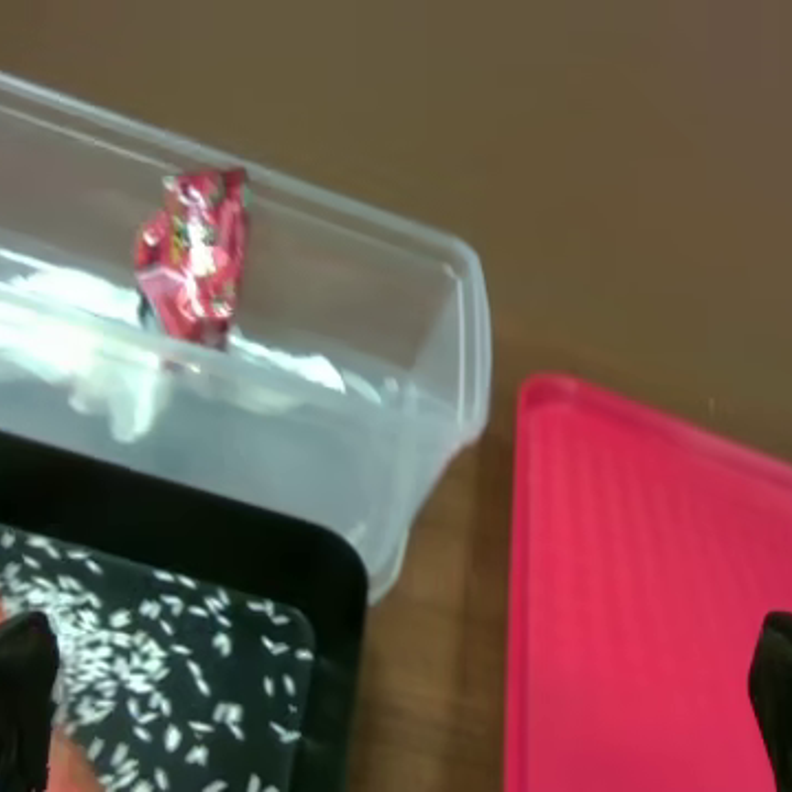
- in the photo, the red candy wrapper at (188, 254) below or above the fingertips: above
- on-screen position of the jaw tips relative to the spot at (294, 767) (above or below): above
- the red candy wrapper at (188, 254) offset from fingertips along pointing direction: 295 millimetres
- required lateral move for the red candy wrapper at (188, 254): left
